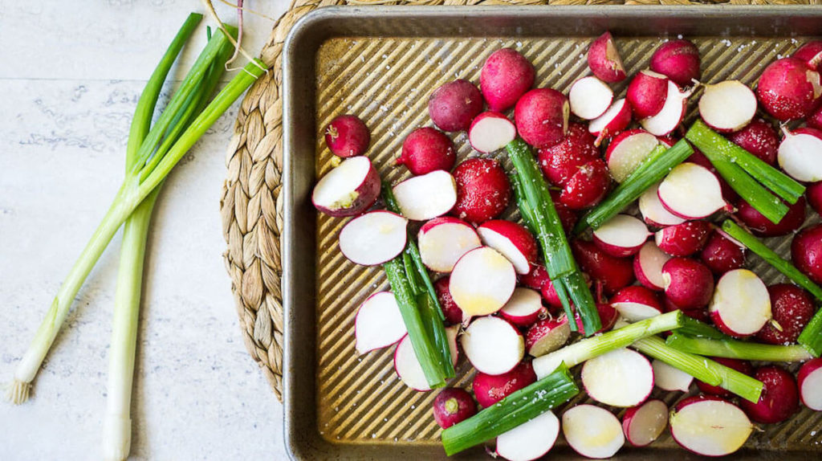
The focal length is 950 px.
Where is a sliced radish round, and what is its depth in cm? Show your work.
Position in the image: (690, 191)
Endpoints: (659, 184), (724, 200)
Size in the image = √((724 - 659)² + (200 - 184)²) = 67 px
Actual size ≈ 3.3 cm
Distance = focal length × actual size / size in the image = 950 × 3.3 / 67 = 46.8 cm
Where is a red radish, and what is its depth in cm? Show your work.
Position in the image: (710, 426)
Endpoints: (669, 419), (750, 432)
Size in the image = √((750 - 669)² + (432 - 419)²) = 82 px
Actual size ≈ 4.1 cm
Distance = focal length × actual size / size in the image = 950 × 4.1 / 82 = 47.5 cm
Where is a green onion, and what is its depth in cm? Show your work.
Position in the image: (511, 412)
Endpoints: (444, 446), (572, 379)
Size in the image = √((572 - 444)² + (446 - 379)²) = 144 px
Actual size ≈ 7.2 cm
Distance = focal length × actual size / size in the image = 950 × 7.2 / 144 = 47.5 cm
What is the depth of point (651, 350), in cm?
47.1
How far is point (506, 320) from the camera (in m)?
0.478
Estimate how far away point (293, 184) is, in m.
0.479
